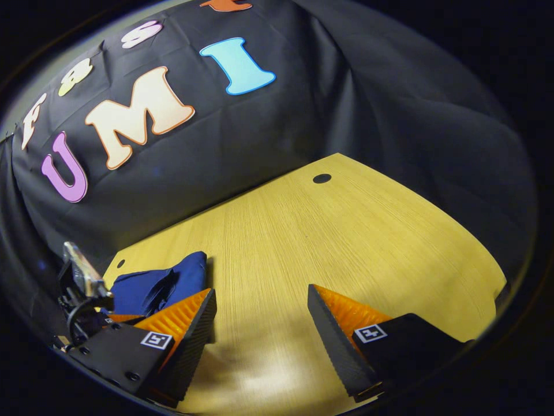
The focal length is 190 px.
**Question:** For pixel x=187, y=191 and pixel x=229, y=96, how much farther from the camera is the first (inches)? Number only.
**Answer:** 4.5

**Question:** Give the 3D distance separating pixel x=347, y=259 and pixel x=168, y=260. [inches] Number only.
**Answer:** 18.7

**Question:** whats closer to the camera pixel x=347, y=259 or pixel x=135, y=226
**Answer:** pixel x=347, y=259

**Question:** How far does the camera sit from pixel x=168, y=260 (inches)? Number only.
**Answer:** 18.2

